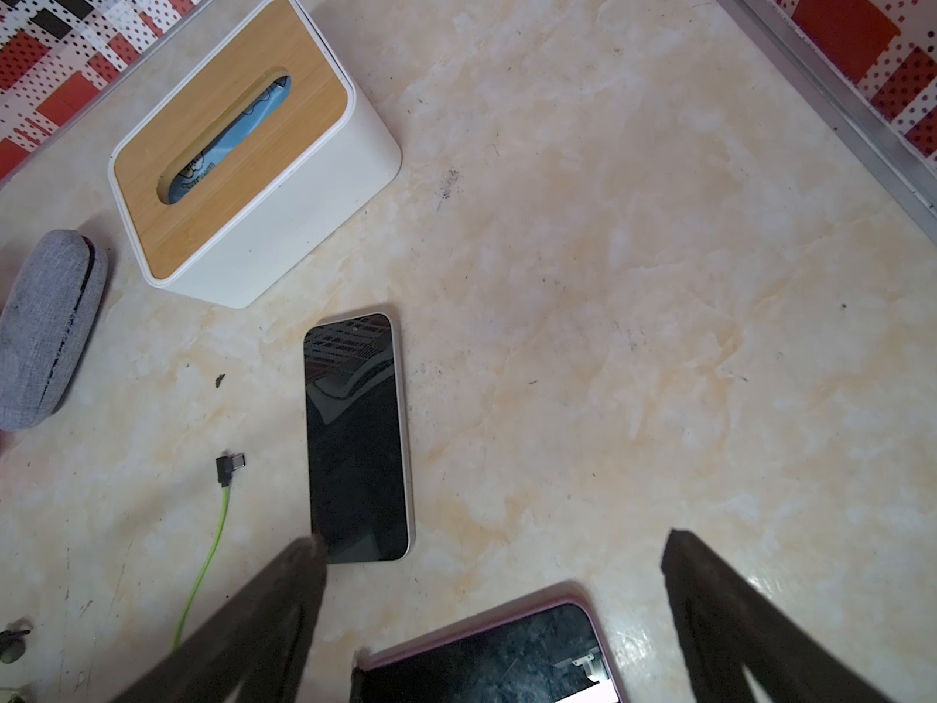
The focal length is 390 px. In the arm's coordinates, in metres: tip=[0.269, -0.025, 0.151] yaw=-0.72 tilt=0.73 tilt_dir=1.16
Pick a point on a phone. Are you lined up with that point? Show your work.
Phone: at (362, 521)
Spot straight below the gripper: (558, 496)
Gap right in the image ≈ -0.124 m
Gap up in the image ≈ -0.017 m
Image right, in the arm's axes = (cos(yaw), sin(yaw)) = (cos(-0.72), sin(-0.72)) = (0.752, -0.659)
Image up, in the arm's axes = (-sin(yaw), cos(yaw)) = (0.659, 0.752)
Move = gap right × image right + gap up × image up = -0.124 × (0.752, -0.659) + (-0.017) × (0.659, 0.752) = (-0.104, 0.069) m
Target = tip + move = (0.269, -0.025) + (-0.104, 0.069) = (0.165, 0.044) m
Distance to move = √((-0.104)² + 0.069²) = 0.125 m
Lined up (within 0.02 m)? 0.125 ≥ 0.02, so no
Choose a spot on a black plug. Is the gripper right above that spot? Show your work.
Black plug: at (229, 462)
Spot straight below the gripper: (558, 496)
Gap right in the image ≈ -0.239 m
Gap up in the image ≈ 0.014 m
Image right, in the arm's axes = (cos(yaw), sin(yaw)) = (cos(-0.72), sin(-0.72)) = (0.752, -0.659)
Image up, in the arm's axes = (-sin(yaw), cos(yaw)) = (0.659, 0.752)
Move = gap right × image right + gap up × image up = -0.239 × (0.752, -0.659) + 0.014 × (0.659, 0.752) = (-0.171, 0.168) m
Target = tip + move = (0.269, -0.025) + (-0.171, 0.168) = (0.098, 0.143) m
Distance to move = √((-0.171)² + 0.168²) = 0.240 m
Lined up (within 0.02 m)? 0.240 ≥ 0.02, so no
